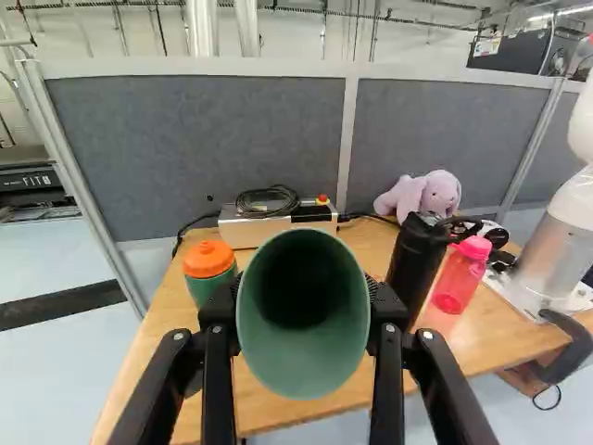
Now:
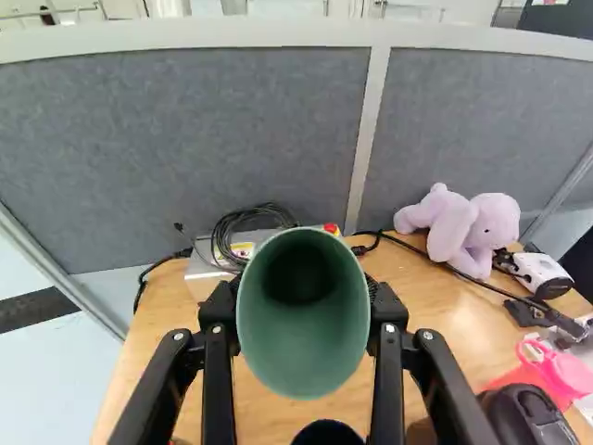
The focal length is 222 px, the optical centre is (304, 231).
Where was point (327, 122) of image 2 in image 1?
[319, 126]
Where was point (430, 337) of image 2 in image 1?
on the gripper
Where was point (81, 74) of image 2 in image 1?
[164, 88]
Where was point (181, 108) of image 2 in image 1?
[223, 113]
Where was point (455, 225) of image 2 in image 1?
[412, 193]
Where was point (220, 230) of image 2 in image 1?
[242, 199]
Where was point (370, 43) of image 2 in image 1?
[344, 75]
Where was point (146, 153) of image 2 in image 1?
[196, 143]
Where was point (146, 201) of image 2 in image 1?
[189, 180]
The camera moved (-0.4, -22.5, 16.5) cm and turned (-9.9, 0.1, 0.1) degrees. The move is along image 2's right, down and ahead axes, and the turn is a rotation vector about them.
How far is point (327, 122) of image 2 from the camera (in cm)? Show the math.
In image 1: (319, 126)
Lens distortion: small
Without the rotation = (319, 126) rotated by (9.9, -0.1, -0.1) degrees = (320, 74)
Shift in y = 74 - 122 = -48 px
Pixels from centre = 74 - 231 = -157 px
Depth = (focal length × move down - pixels from centre × move ahead) / shift = (222 × (-22.5) - (-157) × 16.5) / (-48) = (-4995 - (-2590.5)) / (-48) = -2404.5 / (-48) = 50.1 cm
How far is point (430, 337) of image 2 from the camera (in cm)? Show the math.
In image 1: it moves with the camera, so can't triangulate
Depth by eye ≈ 11.7 cm
